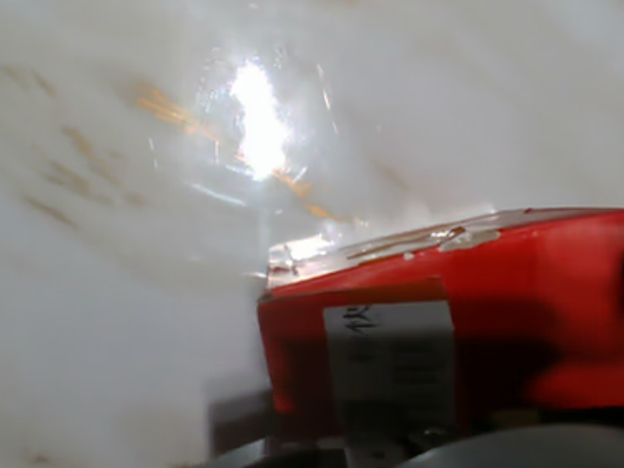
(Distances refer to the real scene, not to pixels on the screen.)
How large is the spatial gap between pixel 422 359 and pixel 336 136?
16.7 centimetres

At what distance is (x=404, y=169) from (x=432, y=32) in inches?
2.67

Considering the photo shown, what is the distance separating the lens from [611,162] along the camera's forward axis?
38.0 centimetres

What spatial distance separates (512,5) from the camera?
37.5 centimetres

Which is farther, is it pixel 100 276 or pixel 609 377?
pixel 100 276

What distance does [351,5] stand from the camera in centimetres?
37.1

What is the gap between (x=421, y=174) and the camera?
0.375 meters

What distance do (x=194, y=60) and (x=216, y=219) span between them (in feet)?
0.259

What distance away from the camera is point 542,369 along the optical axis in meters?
0.239

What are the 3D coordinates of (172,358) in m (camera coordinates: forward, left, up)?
(0.369, 0.070, -0.062)

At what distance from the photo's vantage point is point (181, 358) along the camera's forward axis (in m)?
0.370

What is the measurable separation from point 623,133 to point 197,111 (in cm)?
20.8

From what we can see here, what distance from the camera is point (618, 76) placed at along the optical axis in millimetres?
379

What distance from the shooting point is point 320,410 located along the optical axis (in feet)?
0.766

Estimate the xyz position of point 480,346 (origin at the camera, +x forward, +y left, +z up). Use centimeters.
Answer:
(23.7, -5.2, -3.5)

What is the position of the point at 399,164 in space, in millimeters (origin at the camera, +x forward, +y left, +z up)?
(374, -43, 34)

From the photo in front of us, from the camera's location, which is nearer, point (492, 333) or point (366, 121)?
point (492, 333)

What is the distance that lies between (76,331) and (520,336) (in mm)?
223

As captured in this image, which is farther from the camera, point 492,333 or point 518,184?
point 518,184

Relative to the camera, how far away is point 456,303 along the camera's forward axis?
0.235m

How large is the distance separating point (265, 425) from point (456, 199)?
0.482 ft
